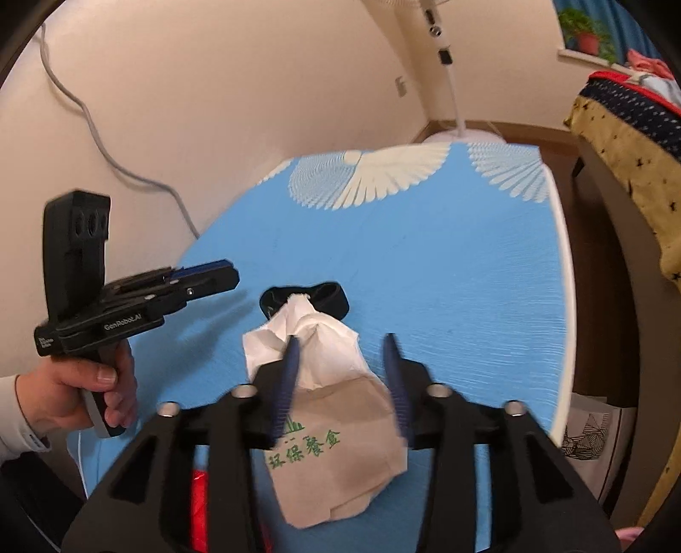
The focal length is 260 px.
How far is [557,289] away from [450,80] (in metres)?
1.068

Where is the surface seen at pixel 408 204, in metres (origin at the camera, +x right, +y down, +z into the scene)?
(0.070, -0.078, 0.258)

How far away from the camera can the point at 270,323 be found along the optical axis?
17.7cm

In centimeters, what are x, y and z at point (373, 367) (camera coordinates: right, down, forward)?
(2.1, 5.5, 15.7)

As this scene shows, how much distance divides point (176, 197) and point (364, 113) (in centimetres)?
62.2

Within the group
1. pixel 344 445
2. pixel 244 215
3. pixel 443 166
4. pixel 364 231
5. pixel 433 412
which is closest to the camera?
pixel 433 412

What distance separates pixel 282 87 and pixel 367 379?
57.0cm

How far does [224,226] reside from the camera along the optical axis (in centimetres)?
37.3

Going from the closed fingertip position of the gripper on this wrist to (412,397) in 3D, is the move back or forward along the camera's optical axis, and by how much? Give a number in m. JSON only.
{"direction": "back", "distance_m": 0.051}

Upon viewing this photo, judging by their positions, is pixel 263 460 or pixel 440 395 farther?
pixel 263 460

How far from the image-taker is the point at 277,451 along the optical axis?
0.128m

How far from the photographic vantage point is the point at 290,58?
0.427m

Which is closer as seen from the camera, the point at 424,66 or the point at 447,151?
the point at 447,151

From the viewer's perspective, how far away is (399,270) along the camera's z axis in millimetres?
203

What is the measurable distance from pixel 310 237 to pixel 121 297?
198 millimetres

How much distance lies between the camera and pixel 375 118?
750 mm

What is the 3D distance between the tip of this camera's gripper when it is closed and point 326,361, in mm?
19

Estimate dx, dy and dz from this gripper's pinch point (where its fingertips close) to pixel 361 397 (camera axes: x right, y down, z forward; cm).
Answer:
(1.0, 2.9, 0.5)

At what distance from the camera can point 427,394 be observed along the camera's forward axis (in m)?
0.076

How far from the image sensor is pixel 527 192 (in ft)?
0.649

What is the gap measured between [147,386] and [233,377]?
132mm

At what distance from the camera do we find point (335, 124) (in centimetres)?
60.0

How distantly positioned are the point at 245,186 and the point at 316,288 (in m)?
0.347

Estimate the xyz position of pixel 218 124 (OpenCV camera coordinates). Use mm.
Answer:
(-209, -266, 355)

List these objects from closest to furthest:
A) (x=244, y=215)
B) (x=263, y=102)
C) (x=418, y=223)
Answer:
(x=418, y=223) < (x=244, y=215) < (x=263, y=102)

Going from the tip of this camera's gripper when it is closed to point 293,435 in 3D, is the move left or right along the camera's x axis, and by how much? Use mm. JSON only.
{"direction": "left", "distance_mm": 29}

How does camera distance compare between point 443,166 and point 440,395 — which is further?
point 443,166
